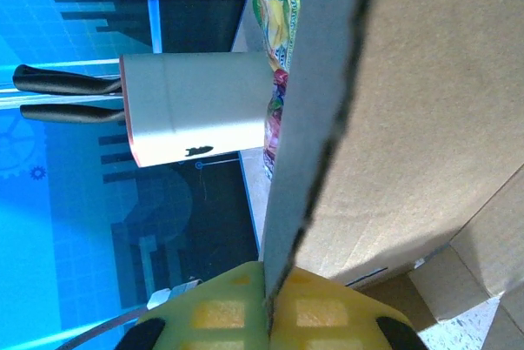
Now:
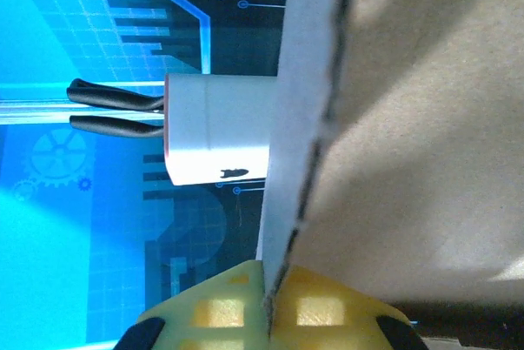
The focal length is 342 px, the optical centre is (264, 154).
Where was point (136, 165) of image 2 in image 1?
[92, 149]
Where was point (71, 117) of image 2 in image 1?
[22, 107]
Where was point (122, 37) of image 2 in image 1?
[63, 13]
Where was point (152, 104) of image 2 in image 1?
[108, 87]
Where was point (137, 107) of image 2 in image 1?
[92, 91]
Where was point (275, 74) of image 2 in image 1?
[229, 48]
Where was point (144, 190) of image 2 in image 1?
[104, 173]
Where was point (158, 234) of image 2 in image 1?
[124, 216]
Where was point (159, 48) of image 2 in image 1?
[105, 24]
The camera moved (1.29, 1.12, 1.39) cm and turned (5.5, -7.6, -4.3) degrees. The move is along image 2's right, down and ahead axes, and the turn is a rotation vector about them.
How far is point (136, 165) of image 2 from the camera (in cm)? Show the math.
Same point in image 1: (92, 149)
Lens distortion: small
With the camera's turn undone = (92, 149) rotated by (-5.5, 7.6, 4.3) degrees = (145, 171)
Shift in x = 145 - 136 = 9 px, too small to triangulate
Estimated depth ≈ 77.3 cm
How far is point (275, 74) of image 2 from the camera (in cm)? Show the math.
Same point in image 1: (229, 48)
Lens distortion: small
With the camera's turn undone = (229, 48) rotated by (-5.5, 7.6, 4.3) degrees = (281, 83)
Shift in y = 83 - 74 = 9 px, too small to triangulate
Estimated depth ≈ 75.6 cm
